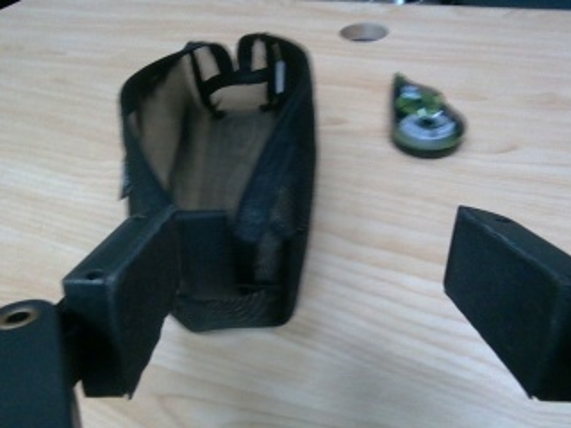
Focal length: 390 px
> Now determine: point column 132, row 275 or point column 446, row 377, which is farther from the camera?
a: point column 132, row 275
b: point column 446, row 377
b: point column 446, row 377
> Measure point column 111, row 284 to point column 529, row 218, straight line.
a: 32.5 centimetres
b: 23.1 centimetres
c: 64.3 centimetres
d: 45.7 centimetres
b: 23.1 centimetres
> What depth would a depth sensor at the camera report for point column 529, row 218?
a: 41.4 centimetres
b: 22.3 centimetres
b: 22.3 centimetres
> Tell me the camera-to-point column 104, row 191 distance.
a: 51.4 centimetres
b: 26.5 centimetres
b: 26.5 centimetres
